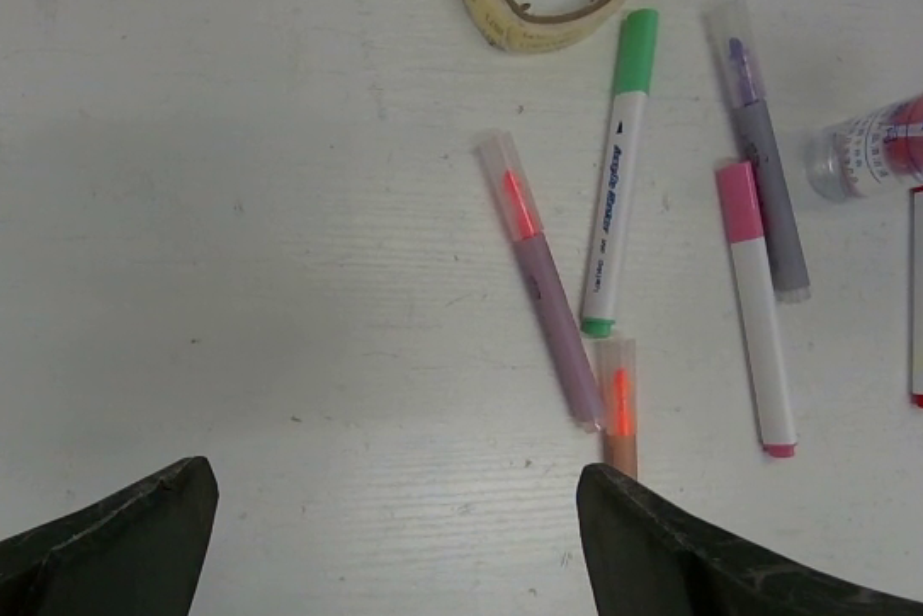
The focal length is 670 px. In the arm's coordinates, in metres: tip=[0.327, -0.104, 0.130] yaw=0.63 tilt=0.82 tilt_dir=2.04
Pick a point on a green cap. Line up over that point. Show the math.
Green cap: pixel (639, 28)
Spot straight below the gripper: (357, 421)
Gap right in the image ≈ 0.106 m
Gap up in the image ≈ 0.148 m
Image right, in the arm's axes = (cos(yaw), sin(yaw)) = (cos(0.63), sin(0.63)) = (0.808, 0.589)
Image up, in the arm's axes = (-sin(yaw), cos(yaw)) = (-0.589, 0.808)
Move = gap right × image right + gap up × image up = 0.106 × (0.808, 0.589) + 0.148 × (-0.589, 0.808) = (-0.002, 0.182) m
New position = tip + move = (0.327, -0.104) + (-0.002, 0.182) = (0.325, 0.078) m
Distance to move = √((-0.002)² + 0.182²) = 0.182 m
Lined up before the move (within 0.02 m)? 0.182 ≥ 0.02, so no
